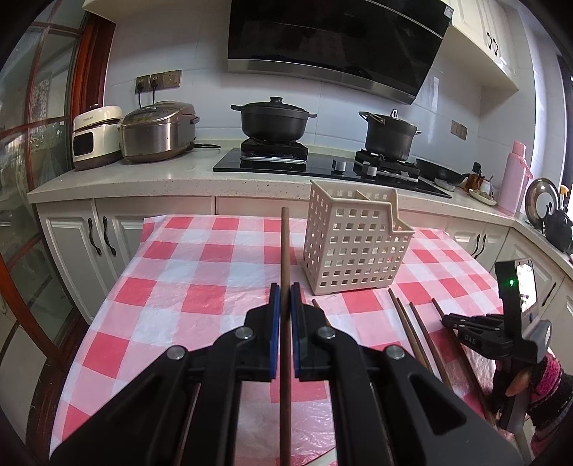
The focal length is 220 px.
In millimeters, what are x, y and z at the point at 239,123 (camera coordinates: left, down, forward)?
(218, -529, 937)

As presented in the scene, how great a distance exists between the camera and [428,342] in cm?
23.1

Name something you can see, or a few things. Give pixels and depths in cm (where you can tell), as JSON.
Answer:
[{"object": "checked cloth", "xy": [201, 272], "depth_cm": 33.1}, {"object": "wooden chopstick", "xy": [285, 251]}]

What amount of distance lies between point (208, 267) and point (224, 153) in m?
0.570

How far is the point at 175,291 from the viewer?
285 millimetres

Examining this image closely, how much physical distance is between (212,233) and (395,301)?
368 millimetres

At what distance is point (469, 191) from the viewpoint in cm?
88.1

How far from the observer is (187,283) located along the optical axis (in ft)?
1.003

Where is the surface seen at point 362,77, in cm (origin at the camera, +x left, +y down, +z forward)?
(-34.7, -71.3, 77.0)

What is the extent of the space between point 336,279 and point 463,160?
5.029 ft

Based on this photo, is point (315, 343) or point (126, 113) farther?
point (126, 113)

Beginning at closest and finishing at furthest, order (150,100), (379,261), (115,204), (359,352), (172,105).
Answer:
1. (359,352)
2. (379,261)
3. (115,204)
4. (172,105)
5. (150,100)

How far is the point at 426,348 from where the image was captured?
0.732ft

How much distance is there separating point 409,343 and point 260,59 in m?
1.026

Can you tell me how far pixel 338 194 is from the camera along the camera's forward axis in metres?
0.323

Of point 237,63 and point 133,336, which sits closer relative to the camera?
point 133,336

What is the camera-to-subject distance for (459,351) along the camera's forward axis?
210mm

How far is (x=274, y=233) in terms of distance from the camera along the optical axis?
1.538ft
